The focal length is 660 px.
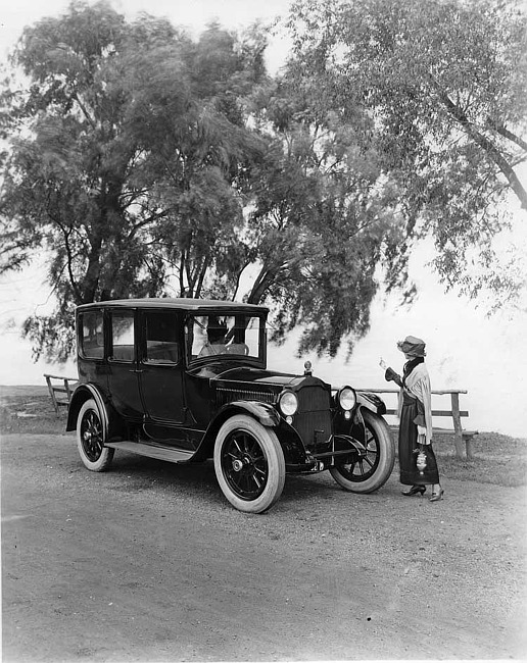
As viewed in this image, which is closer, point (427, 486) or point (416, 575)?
point (416, 575)

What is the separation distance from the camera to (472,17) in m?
6.82

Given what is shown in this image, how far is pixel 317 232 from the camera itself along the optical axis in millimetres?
8141

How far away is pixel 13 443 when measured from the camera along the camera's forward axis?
8.13 meters

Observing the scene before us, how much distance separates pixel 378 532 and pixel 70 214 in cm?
528

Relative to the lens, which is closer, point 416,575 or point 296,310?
point 416,575

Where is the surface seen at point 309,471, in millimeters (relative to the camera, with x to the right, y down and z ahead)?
(379, 1144, 5402)

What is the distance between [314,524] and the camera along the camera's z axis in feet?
16.3

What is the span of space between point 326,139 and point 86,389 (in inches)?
164

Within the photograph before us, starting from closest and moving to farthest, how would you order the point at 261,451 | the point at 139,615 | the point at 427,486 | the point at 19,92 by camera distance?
the point at 139,615 → the point at 261,451 → the point at 427,486 → the point at 19,92

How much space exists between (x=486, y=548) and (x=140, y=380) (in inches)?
133

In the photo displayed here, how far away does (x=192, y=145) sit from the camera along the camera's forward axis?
26.2 ft

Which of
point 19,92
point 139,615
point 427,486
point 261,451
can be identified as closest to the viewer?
point 139,615

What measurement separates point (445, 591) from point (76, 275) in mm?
5921

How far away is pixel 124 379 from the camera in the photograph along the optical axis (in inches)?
255

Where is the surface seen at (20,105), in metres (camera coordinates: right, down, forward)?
(-2.66, -2.49, 7.29)

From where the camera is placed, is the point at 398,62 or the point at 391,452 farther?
the point at 398,62

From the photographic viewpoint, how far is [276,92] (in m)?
7.86

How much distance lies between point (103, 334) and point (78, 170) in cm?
227

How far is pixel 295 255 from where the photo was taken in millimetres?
8148

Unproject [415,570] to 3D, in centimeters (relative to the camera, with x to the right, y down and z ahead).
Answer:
(92, 145, 403)

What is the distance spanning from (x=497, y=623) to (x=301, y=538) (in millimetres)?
1577

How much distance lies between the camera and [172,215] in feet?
26.3
